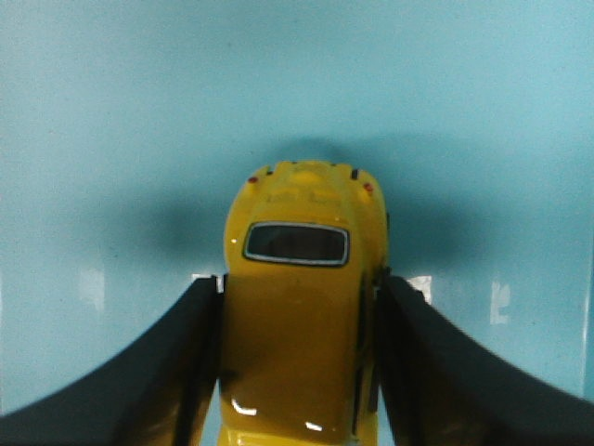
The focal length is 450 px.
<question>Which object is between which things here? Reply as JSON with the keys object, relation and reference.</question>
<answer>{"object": "yellow toy car", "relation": "between", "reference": "two dark gripper fingers"}</answer>
<question>dist the surface at <219, 348> to the surface at <193, 272>?</question>
<answer>Best guess: 0.067 m.</answer>
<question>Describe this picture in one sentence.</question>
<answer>A yellow toy car with a dark window is seen from above between two dark, blurry gripper fingers, with a light blue surface behind it.</answer>
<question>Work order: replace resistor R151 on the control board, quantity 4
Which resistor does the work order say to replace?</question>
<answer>Resistor R151</answer>
<question>what depth is the surface at <193, 272> at</question>
<answer>The surface at <193, 272> sits about 0.174 m away.</answer>
<question>So how far is the spot at <139, 122> from the yellow beetle at <303, 307>?</question>
<answer>Around 0.102 m, point to point.</answer>
<question>Could you tell me how far apart the surface at <127, 298> and the surface at <187, 110> really are?</question>
<answer>Just about 0.075 m.</answer>
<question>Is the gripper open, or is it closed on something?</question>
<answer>The gripper looks closed on the object between its fingers.</answer>
